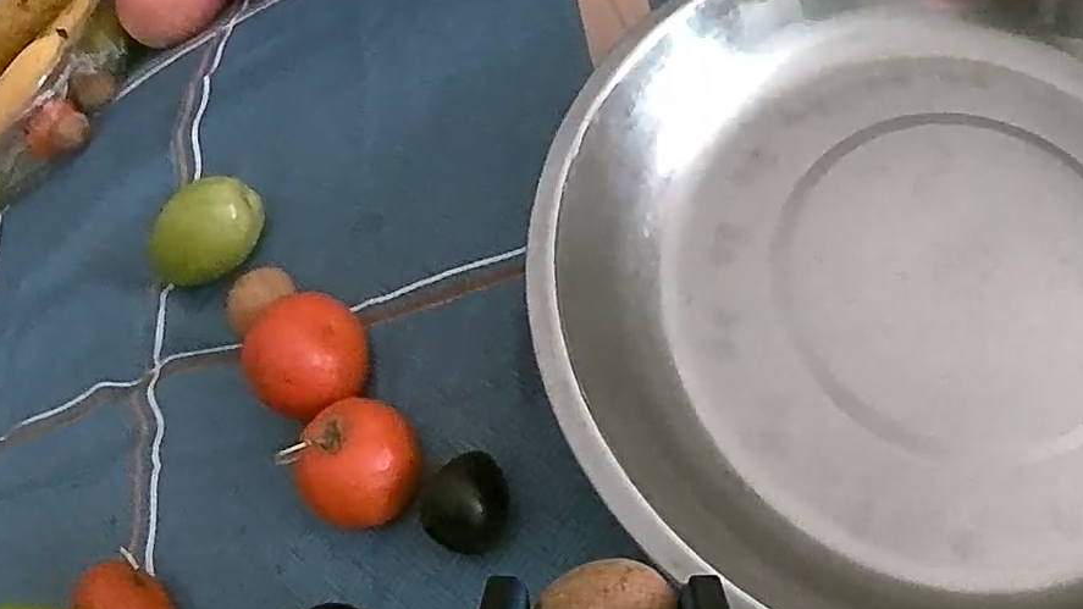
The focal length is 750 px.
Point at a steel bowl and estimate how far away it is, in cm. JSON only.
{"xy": [948, 303], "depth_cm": 18.4}
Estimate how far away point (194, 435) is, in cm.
23.9
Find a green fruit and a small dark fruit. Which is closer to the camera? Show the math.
Green fruit: pixel (208, 226), depth ≈ 24.1 cm
Small dark fruit: pixel (465, 502), depth ≈ 18.1 cm
Depths: 18.1 < 24.1
Closer to the camera: small dark fruit
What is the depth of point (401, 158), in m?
0.254
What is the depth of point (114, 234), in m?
0.300
